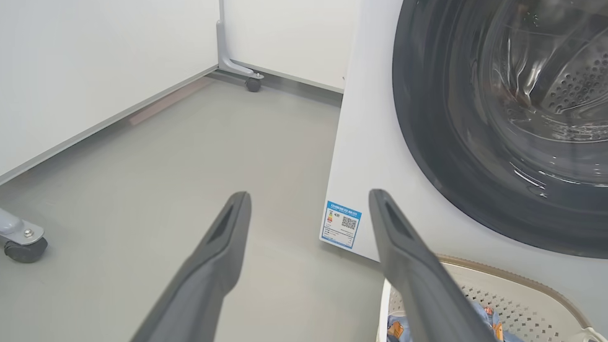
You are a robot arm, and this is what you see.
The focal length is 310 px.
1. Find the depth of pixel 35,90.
53.2 cm
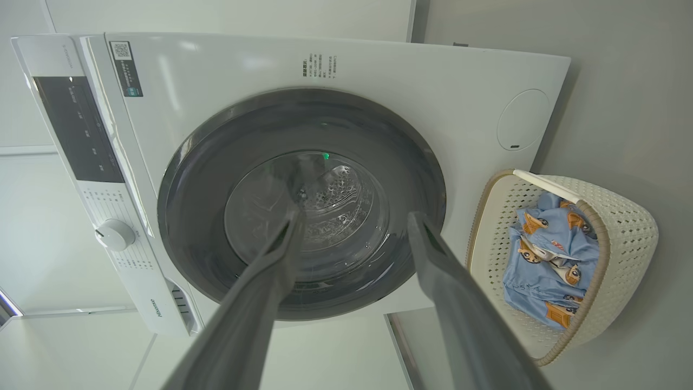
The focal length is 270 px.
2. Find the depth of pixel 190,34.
31.4 cm
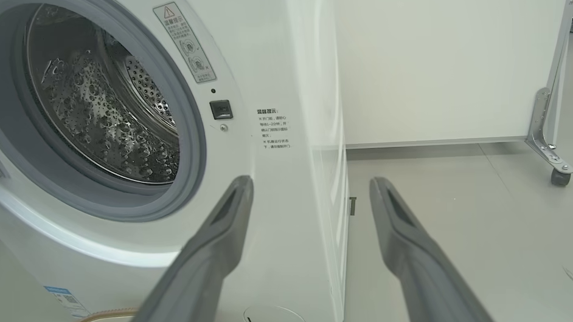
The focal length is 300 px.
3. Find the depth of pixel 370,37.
80.1 cm
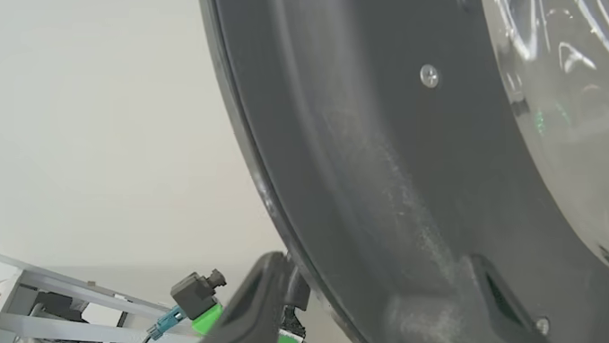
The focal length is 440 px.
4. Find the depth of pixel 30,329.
106.5 cm
